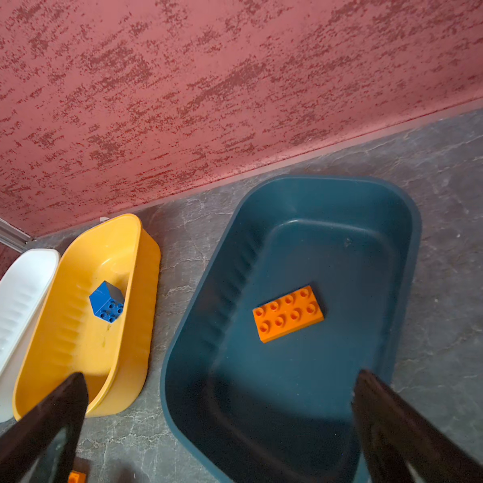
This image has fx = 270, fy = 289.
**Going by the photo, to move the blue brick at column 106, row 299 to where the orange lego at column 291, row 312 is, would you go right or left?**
Right

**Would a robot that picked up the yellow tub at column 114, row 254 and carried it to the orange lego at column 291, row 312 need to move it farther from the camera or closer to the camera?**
Closer

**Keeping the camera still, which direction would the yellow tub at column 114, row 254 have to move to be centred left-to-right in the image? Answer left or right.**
Right

